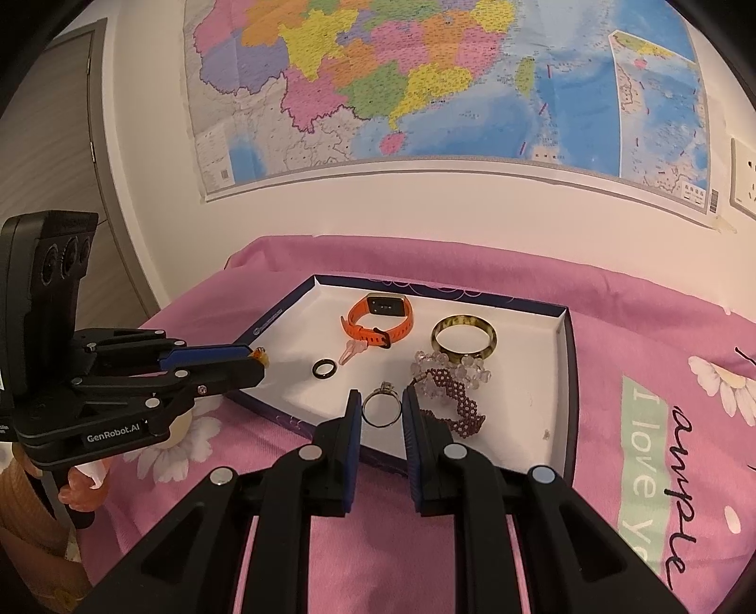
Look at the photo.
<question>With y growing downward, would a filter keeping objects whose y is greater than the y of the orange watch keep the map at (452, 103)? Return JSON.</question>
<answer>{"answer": "no"}</answer>
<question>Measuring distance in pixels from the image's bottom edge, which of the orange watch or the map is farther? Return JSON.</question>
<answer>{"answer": "the map"}</answer>
